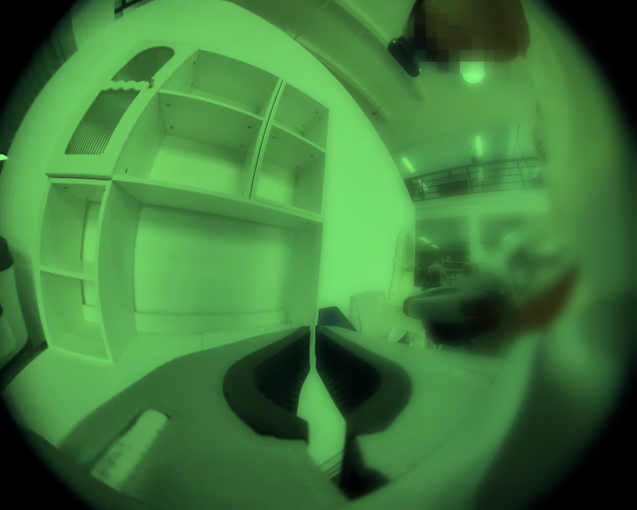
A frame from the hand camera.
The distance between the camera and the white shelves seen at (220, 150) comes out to 528 mm.
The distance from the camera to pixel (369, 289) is 1237 mm.
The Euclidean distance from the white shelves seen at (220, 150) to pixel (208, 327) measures 774 mm.
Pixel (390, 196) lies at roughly 1488 mm from the camera.
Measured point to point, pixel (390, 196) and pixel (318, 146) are 1233 mm apart.
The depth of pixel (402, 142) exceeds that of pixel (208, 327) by 3167 mm.
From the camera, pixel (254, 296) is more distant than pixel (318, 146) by 97 mm.
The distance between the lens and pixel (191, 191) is 318 mm.
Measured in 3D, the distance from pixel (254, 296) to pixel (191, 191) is 506 mm.
